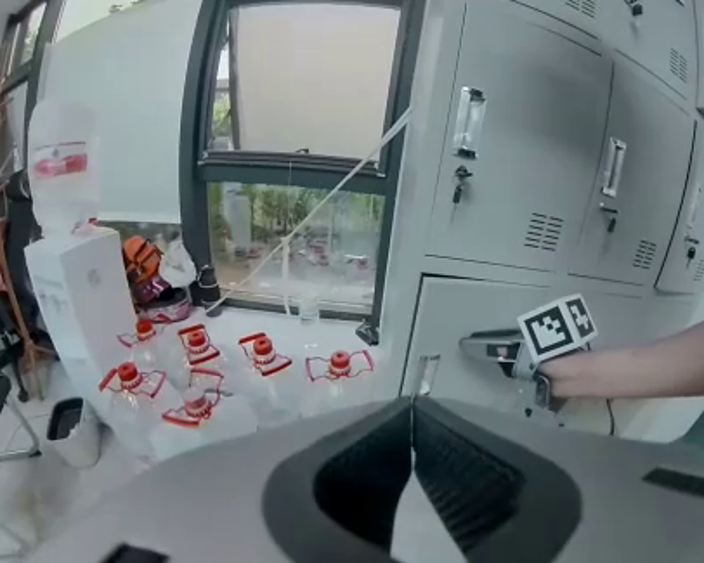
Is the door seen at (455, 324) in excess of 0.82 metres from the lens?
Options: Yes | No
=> No
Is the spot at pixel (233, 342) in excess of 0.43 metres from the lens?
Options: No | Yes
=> Yes
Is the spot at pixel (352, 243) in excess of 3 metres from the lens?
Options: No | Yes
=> No
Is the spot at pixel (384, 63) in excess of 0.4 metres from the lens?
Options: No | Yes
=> Yes
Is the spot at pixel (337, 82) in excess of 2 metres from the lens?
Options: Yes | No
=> No
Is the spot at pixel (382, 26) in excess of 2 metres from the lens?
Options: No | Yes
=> No
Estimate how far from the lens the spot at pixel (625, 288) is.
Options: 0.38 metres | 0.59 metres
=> 0.38 metres
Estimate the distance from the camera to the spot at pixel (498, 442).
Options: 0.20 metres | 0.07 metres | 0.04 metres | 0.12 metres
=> 0.07 metres
